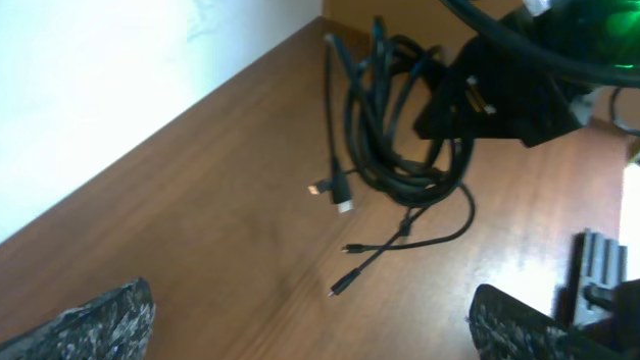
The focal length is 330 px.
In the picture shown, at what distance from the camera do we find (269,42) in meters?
0.817

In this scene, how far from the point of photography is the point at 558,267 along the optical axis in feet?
1.683

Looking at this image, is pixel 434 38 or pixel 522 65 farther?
pixel 434 38

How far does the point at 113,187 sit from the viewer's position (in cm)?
55.5

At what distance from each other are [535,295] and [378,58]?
1.545ft

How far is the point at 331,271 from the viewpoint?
48.8cm

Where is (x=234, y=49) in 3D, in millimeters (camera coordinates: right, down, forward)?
(-187, -286, 723)

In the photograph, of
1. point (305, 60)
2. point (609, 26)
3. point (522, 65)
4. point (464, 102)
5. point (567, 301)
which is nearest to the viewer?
point (609, 26)

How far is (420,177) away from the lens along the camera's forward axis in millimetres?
230

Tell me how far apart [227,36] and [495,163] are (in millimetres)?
596

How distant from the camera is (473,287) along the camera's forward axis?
1.594 feet

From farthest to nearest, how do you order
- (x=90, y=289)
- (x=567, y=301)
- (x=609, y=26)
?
1. (x=567, y=301)
2. (x=90, y=289)
3. (x=609, y=26)

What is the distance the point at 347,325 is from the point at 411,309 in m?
0.094

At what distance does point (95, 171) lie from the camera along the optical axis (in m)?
0.567

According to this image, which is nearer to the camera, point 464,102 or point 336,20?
point 464,102

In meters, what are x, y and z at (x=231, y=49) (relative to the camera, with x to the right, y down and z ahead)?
(-0.192, -0.282, 0.714)

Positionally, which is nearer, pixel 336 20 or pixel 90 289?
pixel 90 289

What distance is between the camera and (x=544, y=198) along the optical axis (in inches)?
23.46

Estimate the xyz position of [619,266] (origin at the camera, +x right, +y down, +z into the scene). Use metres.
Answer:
(0.455, 0.132, 0.501)

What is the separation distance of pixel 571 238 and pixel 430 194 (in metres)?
0.471

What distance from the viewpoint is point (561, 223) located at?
0.564 metres

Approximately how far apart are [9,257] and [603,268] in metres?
0.876

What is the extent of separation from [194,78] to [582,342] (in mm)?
712
